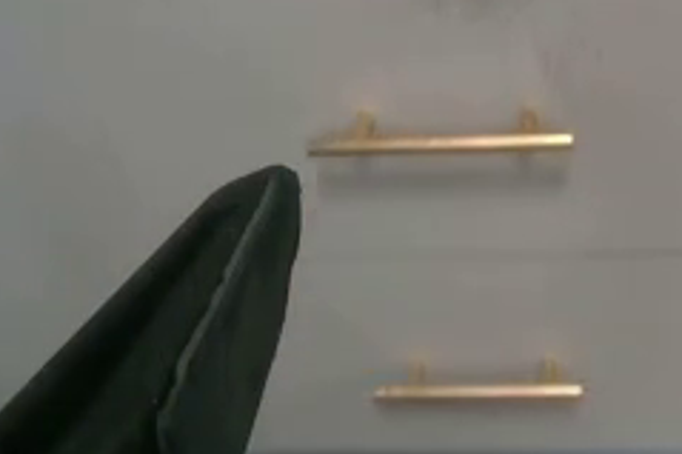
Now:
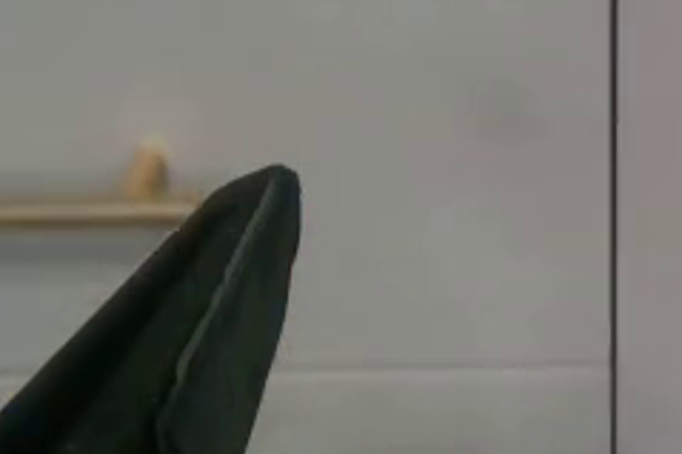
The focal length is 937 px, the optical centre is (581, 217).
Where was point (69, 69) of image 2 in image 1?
out of view
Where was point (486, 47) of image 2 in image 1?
out of view
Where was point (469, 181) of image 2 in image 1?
out of view
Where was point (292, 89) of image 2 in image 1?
out of view
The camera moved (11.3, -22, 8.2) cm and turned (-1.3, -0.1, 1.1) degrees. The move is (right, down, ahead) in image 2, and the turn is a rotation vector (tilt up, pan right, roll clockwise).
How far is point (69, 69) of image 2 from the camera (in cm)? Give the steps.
Same point in image 1: out of view, so can't triangulate
Depth ≈ 27.0 cm
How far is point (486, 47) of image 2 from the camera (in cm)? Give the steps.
Same point in image 1: out of view, so can't triangulate
Depth ≈ 27.0 cm
